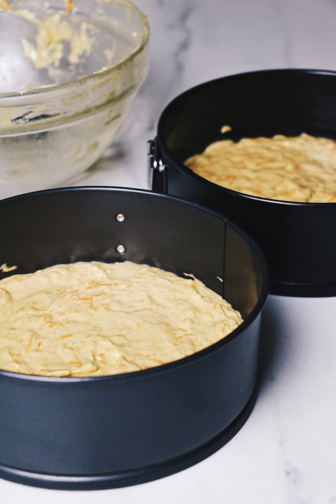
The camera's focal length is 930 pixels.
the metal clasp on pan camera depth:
69.5 cm
